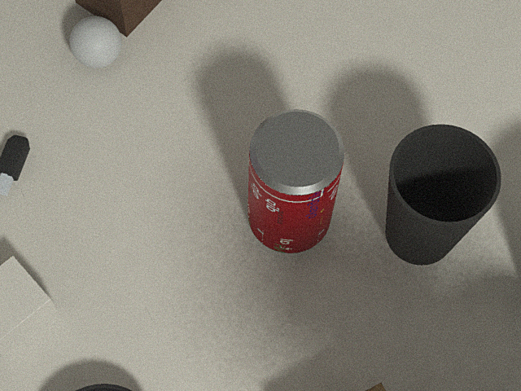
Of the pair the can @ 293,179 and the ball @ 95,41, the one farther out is the ball.
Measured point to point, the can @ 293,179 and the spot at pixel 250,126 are 163 millimeters apart.
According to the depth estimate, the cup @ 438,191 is 810 millimeters from the camera.
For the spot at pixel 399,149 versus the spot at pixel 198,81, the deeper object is the spot at pixel 198,81.
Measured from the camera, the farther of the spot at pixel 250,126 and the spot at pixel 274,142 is the spot at pixel 250,126.
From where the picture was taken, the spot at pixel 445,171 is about 785 millimeters away.
